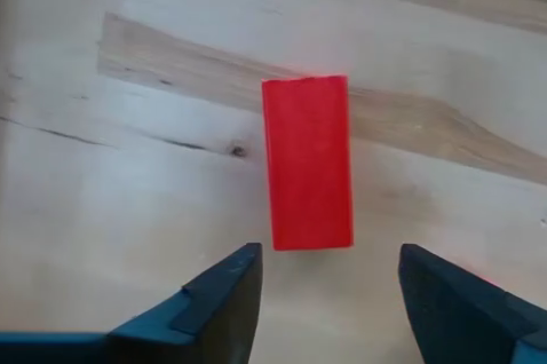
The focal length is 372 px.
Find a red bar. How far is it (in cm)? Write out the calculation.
Location: (307, 162)
Endpoints: (304, 77), (312, 249)
Size in the image = √((312 − 304)² + (249 − 77)²) = 172 px
Physical size ≈ 5.9 cm
Depth = focal length × physical size / size in the image = 372 × 5.9 / 172 = 12.8 cm
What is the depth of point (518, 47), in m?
0.15
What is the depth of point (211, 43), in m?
0.15
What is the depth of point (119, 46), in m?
0.16
